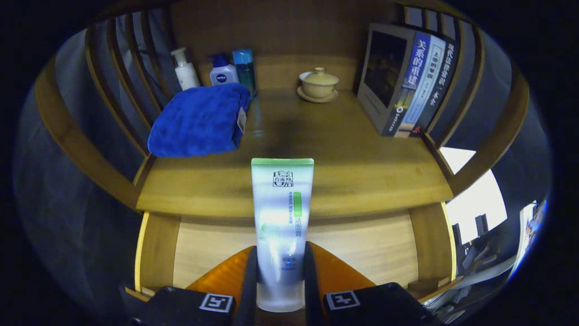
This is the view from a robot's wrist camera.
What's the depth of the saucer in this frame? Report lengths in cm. ~35.8 centimeters
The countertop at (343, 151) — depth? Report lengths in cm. ~27.9 centimeters
